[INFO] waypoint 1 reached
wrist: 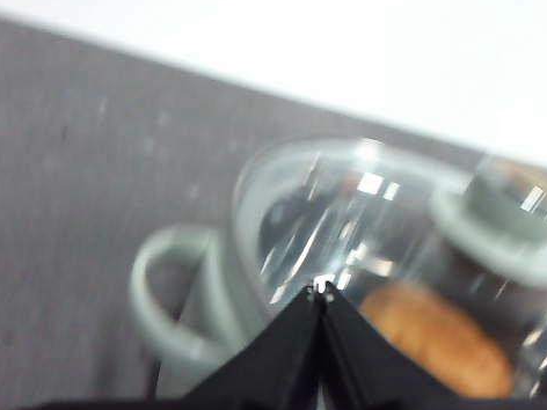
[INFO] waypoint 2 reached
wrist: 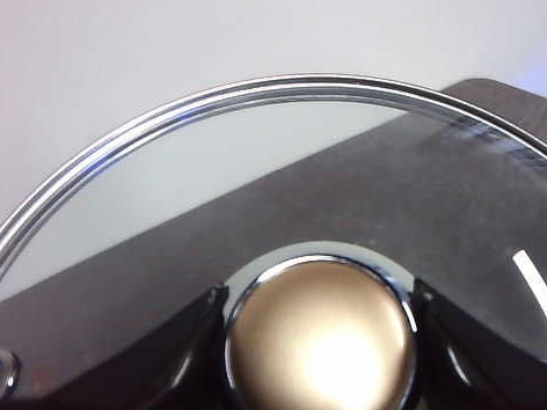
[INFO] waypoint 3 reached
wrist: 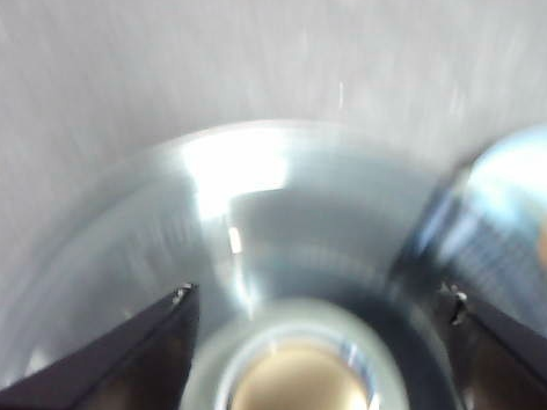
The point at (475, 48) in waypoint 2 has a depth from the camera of 1121 mm.
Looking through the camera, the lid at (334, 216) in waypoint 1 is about 327 mm away.
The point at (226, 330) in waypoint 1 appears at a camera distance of 209 mm.
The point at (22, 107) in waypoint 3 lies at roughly 416 mm from the camera.
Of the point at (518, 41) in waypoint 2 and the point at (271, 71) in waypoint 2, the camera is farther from the point at (518, 41) in waypoint 2.
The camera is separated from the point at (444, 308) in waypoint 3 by 125 mm.
